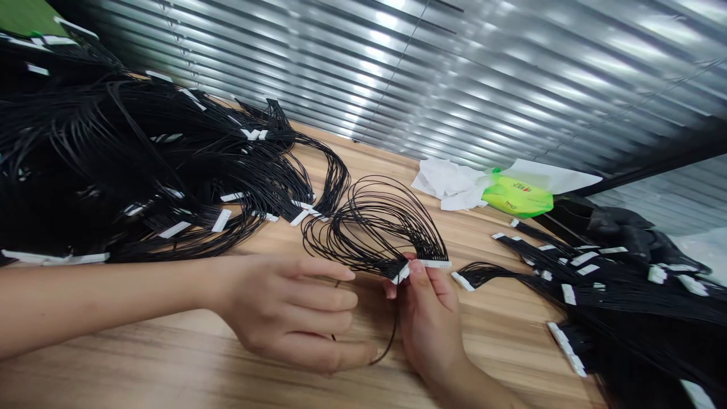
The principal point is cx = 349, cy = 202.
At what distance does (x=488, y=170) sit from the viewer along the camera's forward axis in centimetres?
38.4

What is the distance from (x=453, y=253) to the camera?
280 millimetres

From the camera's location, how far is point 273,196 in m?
0.237

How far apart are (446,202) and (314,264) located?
0.300 meters

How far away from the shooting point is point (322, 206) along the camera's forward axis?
26.0 centimetres

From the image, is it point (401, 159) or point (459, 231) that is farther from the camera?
point (401, 159)

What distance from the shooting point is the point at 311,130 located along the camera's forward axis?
0.401 meters

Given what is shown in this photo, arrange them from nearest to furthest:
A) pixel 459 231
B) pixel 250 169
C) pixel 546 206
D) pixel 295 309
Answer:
pixel 295 309, pixel 250 169, pixel 459 231, pixel 546 206

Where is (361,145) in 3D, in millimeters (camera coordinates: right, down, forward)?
(28, -172, 403)

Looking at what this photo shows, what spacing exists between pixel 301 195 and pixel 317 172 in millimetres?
80

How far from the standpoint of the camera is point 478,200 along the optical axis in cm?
34.3

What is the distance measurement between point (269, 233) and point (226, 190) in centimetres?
8.9

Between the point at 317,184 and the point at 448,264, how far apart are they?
225 millimetres

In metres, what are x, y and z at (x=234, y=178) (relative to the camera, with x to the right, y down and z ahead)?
(-0.145, -0.041, 0.224)

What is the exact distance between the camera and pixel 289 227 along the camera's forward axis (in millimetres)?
232

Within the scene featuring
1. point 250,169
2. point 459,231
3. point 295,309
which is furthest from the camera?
point 459,231

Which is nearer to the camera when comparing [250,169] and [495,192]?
[250,169]

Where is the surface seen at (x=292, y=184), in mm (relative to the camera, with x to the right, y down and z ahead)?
(-82, -36, 257)

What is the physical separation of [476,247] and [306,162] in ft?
1.158

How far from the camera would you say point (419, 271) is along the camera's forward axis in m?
0.171

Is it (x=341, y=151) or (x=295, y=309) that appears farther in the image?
(x=341, y=151)

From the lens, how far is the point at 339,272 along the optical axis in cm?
11.2

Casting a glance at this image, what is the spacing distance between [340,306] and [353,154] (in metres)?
0.345
